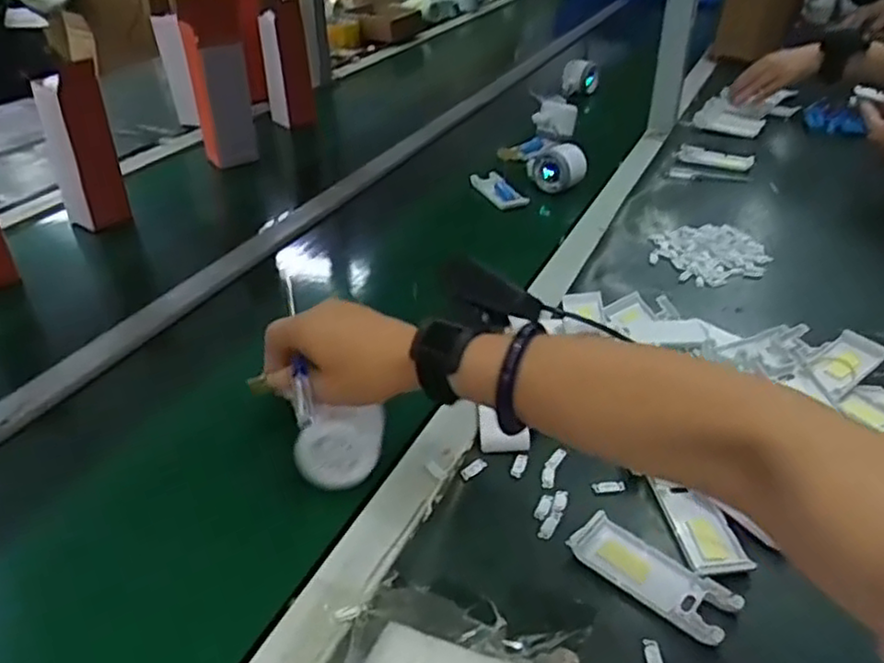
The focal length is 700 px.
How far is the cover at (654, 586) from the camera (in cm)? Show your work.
Endpoints: (569, 538), (725, 634)
True size: about 12.1 cm
Size in pixels = sqrt((725 - 569)^2 + (634 - 538)^2) = 183 px
Depth = focal length * true size / size in pixels = 700 * 12.1 / 183 = 46.3 cm
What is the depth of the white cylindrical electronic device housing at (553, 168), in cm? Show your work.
Endpoints: (532, 182), (583, 152)
True size: about 8.3 cm
Size in pixels = sqrt((583 - 532)^2 + (182 - 152)^2) = 59 px
Depth = focal length * true size / size in pixels = 700 * 8.3 / 59 = 98.5 cm
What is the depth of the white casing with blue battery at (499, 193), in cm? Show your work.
Endpoints: (473, 174), (516, 208)
True size: about 7.6 cm
Size in pixels = sqrt((516 - 473)^2 + (208 - 174)^2) = 55 px
Depth = focal length * true size / size in pixels = 700 * 7.6 / 55 = 96.7 cm
